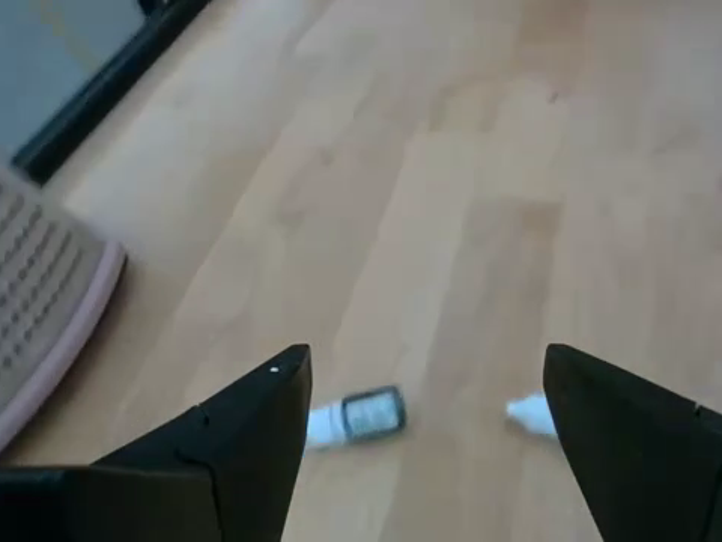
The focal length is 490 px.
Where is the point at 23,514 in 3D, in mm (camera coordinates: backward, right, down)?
(-37, -25, 18)

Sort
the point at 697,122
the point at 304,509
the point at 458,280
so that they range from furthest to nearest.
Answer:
the point at 697,122 > the point at 458,280 > the point at 304,509

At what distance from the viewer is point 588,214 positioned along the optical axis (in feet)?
0.828

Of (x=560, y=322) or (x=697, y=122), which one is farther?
(x=697, y=122)

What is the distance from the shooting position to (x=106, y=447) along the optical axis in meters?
0.228

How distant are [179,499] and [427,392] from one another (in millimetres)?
171

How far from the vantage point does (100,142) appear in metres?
0.376

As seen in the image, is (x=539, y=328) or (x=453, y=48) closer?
(x=539, y=328)

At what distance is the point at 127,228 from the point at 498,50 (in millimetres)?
284

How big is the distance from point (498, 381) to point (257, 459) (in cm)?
15.7

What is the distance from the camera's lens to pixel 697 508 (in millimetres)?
60

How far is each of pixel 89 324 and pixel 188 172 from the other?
0.128m

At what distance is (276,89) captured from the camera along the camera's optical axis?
374 mm

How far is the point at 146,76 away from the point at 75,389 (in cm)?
28.6

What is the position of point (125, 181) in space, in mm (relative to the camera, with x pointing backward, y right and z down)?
(-341, -162, -62)

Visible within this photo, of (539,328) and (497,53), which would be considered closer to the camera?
(539,328)

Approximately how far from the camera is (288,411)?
3.43 inches

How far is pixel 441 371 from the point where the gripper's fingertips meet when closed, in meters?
0.114

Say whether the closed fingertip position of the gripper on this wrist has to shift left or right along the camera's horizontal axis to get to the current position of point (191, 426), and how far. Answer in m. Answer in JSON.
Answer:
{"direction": "left", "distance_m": 0.038}

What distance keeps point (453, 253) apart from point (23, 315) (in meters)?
0.205

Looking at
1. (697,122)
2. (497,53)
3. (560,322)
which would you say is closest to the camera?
(560,322)

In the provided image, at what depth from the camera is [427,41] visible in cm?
37.4

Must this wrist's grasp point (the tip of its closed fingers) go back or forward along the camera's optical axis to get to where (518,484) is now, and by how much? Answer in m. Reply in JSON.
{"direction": "forward", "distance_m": 0.077}

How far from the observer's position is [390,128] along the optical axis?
1.057 ft

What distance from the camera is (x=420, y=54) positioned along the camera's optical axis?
36.5 cm

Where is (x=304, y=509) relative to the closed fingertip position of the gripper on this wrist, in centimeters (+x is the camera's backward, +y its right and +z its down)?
(-8.7, -3.7, 7.6)

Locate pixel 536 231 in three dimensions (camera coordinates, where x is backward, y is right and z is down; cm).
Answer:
(-25.2, 9.2, -2.1)
